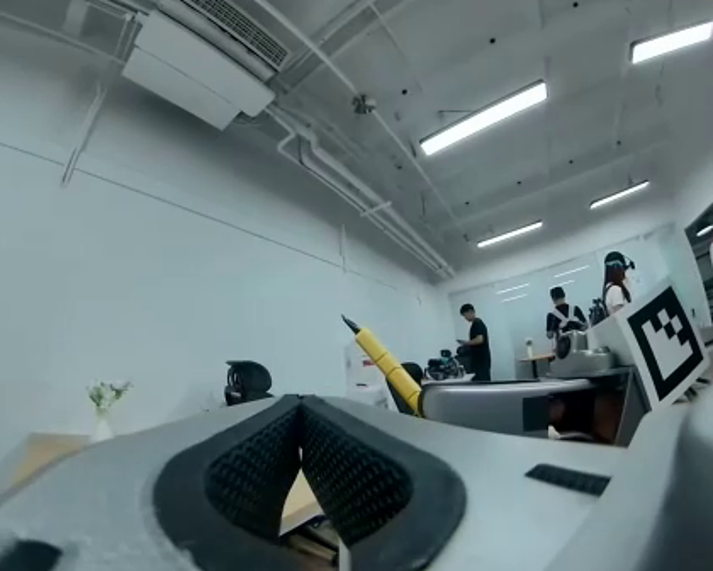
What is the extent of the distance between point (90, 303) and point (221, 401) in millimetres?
879

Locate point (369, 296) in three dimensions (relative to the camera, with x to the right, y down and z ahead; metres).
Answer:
(0.161, 0.137, 3.226)

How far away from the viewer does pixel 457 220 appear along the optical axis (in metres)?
4.778

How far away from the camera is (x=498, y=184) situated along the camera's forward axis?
4.245m

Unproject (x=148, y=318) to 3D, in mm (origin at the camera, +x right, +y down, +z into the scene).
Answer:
(-1088, 197, 1077)

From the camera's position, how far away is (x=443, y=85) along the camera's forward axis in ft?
7.589

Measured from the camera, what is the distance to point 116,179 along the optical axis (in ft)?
3.293

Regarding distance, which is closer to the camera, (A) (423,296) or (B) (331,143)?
(B) (331,143)

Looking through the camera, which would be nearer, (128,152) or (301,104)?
(128,152)

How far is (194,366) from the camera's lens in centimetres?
124.4

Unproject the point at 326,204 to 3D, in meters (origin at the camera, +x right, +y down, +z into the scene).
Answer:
(-0.333, -0.964, 2.959)

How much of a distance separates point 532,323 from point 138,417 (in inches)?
224.40

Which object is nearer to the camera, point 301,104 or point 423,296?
point 301,104

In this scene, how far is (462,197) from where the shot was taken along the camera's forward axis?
4.528 metres

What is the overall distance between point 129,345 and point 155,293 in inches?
12.83

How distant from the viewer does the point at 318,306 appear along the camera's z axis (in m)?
2.342

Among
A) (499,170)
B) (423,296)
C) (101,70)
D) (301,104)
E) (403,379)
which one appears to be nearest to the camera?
(403,379)

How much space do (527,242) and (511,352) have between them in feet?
7.034

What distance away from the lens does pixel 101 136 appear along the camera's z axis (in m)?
0.924

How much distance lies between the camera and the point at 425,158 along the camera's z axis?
3.471m

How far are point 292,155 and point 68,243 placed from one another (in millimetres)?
1730

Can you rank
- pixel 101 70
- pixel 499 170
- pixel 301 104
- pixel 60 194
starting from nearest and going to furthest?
pixel 60 194
pixel 101 70
pixel 301 104
pixel 499 170

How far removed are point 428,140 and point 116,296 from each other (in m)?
2.550
